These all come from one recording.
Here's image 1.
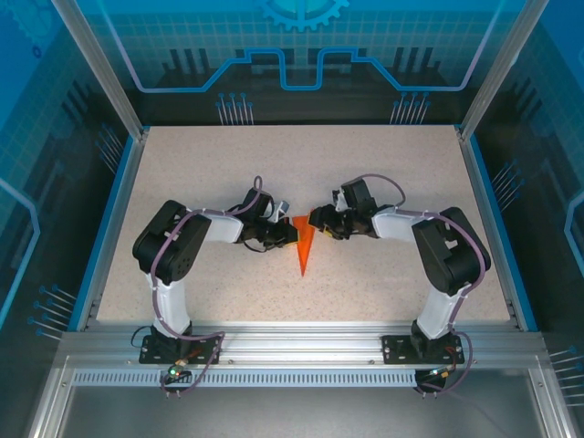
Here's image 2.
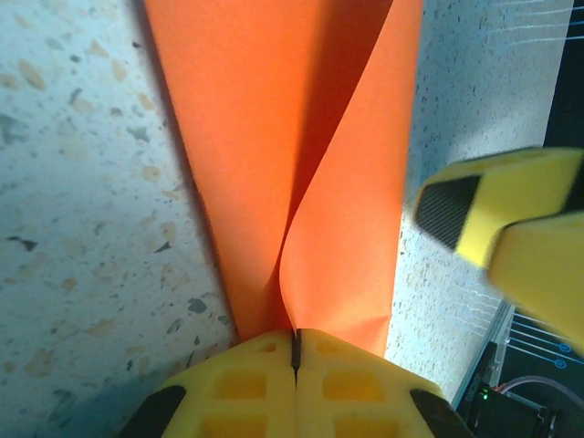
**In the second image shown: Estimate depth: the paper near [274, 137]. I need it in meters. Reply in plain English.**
Depth: 0.077 m.

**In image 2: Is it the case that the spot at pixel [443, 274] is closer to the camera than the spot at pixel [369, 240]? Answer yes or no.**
no

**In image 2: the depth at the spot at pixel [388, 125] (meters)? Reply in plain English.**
Around 0.114 m.

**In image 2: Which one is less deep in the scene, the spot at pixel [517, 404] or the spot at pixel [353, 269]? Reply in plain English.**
The spot at pixel [353, 269] is in front.

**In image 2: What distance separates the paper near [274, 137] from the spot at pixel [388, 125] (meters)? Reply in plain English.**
Looks like 0.052 m.

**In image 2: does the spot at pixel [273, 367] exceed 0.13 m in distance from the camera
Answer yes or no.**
no

